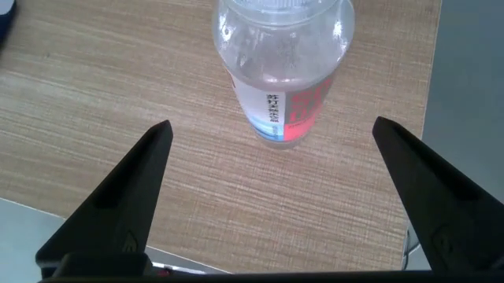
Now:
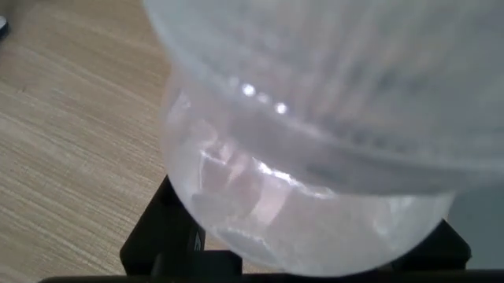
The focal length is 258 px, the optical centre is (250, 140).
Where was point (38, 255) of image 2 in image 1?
[100, 176]
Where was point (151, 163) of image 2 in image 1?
[167, 93]
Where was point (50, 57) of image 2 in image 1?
[60, 23]
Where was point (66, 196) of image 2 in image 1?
[107, 131]
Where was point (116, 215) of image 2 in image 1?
hidden
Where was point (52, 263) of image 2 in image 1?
hidden
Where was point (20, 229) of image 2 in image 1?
[81, 161]
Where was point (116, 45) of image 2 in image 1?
[112, 0]
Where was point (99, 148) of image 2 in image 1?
[122, 90]
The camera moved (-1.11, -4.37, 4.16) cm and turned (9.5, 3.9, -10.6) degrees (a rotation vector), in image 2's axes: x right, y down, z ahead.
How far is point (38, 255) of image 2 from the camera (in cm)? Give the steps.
In image 1: (100, 176)
Lens distortion: small
With the camera's turn undone = (100, 176) rotated by (-9.5, -3.9, 10.6) degrees = (62, 191)
Shift in y = 191 - 255 = -64 px
Pixels from centre = 191 - 140 = 51 px
Depth = (focal length * move down - pixels from centre * move ahead) / shift = (258 * (-4.37) - 51 * 4.16) / (-64) = (-1127.46 - 212.16) / (-64) = -1339.62 / (-64) = 20.9 cm
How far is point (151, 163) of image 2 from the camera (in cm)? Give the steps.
In image 1: (167, 93)
Lens distortion: small
With the camera's turn undone = (167, 93) rotated by (-9.5, -3.9, 10.6) degrees = (155, 119)
Shift in y = 119 - 163 = -44 px
Pixels from centre = 119 - 140 = -21 px
Depth = (focal length * move down - pixels from centre * move ahead) / shift = (258 * (-4.37) - (-21) * 4.16) / (-44) = (-1127.46 - (-87.36)) / (-44) = -1040.1 / (-44) = 23.6 cm
